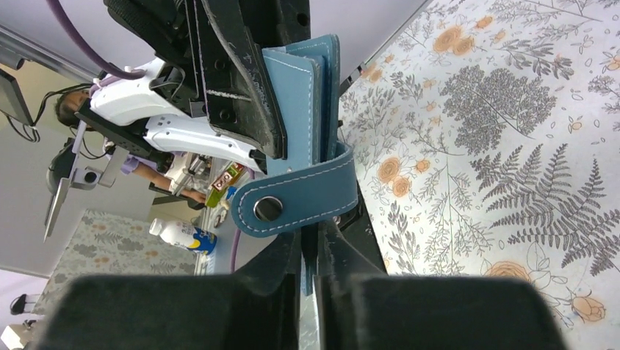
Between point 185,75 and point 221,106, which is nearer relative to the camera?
point 221,106

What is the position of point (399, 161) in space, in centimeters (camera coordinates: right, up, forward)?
(12.6, 1.9, 44.8)

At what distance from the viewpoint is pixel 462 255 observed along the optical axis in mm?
319

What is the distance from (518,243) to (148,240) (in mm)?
2306

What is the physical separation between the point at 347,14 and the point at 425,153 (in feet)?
1.268

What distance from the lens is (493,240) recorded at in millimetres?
303

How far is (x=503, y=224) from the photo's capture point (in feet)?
0.989

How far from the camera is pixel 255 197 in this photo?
0.116m

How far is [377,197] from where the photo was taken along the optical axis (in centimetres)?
45.0

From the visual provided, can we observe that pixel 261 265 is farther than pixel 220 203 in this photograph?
No

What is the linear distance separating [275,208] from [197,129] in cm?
40.5

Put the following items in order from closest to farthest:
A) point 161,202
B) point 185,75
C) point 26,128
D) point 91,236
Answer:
1. point 185,75
2. point 26,128
3. point 91,236
4. point 161,202

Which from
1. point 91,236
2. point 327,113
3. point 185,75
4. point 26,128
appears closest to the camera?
point 327,113

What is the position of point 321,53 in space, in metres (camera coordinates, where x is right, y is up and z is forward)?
(0.004, 0.046, 0.120)

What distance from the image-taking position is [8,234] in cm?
170.9

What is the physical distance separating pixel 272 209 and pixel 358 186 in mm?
384

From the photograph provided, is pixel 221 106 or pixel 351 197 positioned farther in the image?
pixel 221 106

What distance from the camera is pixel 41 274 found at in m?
1.704

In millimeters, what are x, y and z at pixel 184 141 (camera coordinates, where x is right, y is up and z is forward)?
(-192, 51, 485)

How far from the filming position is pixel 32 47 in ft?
2.031

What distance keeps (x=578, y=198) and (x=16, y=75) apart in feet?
3.081

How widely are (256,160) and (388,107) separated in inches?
9.18

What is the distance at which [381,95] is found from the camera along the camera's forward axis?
21.62 inches
